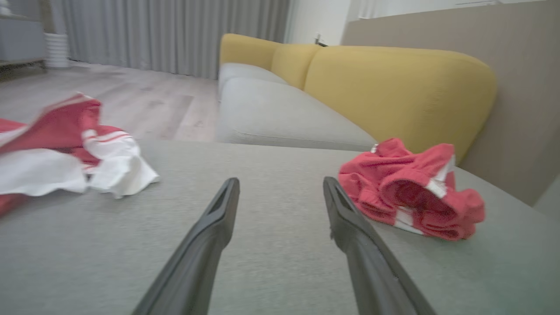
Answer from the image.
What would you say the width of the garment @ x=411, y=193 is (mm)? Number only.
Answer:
99
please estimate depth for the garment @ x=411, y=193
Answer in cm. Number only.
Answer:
26.7
